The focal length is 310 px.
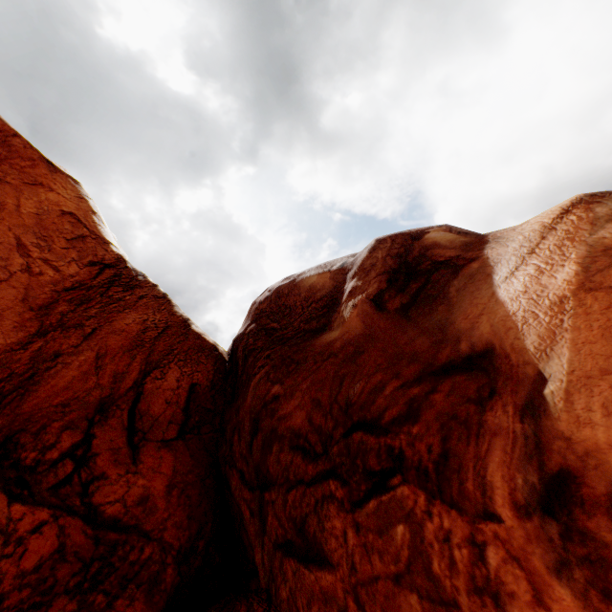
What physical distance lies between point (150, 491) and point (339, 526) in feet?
19.2

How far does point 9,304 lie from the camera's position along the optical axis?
855 centimetres

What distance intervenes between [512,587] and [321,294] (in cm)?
881

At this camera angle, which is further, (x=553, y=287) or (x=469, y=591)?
(x=553, y=287)

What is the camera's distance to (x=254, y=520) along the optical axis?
8.05 m

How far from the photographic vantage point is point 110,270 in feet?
35.9

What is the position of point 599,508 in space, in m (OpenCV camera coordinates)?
(3.02, 2.08, 3.15)

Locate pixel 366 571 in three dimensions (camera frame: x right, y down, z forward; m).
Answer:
(0.97, 4.22, 4.87)

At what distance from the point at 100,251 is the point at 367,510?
11.4 metres

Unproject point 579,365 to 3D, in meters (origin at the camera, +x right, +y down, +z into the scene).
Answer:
(3.28, 0.72, 3.68)

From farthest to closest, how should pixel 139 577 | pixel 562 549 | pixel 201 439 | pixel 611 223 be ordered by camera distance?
pixel 201 439
pixel 139 577
pixel 611 223
pixel 562 549

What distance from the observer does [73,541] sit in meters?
6.93

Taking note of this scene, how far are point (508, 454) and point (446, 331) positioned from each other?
9.59 feet

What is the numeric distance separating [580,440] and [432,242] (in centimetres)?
581

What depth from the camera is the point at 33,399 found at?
778 centimetres

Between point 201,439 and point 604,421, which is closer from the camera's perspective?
point 604,421

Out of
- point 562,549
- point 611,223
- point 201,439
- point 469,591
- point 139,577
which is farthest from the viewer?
point 201,439

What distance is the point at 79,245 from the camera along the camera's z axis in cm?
1038

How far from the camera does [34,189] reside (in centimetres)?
1013

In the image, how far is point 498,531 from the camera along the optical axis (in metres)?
3.73

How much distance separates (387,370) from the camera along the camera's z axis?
634cm

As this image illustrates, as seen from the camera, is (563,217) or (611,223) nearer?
(611,223)

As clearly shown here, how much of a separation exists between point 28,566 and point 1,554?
1.98 ft
